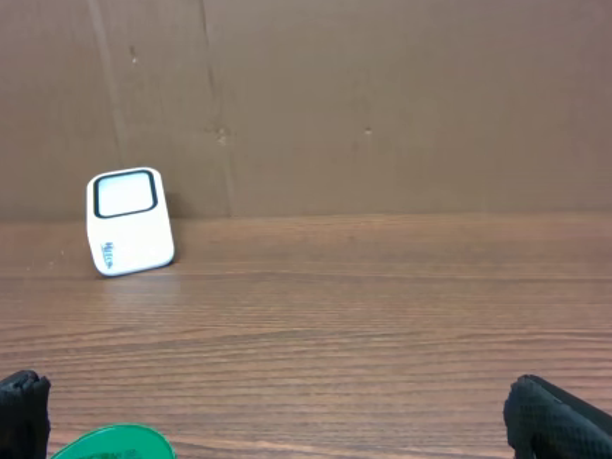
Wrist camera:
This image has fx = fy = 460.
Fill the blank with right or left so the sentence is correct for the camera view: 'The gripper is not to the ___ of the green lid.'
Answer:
Left.
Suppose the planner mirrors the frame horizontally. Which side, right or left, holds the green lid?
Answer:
Right.
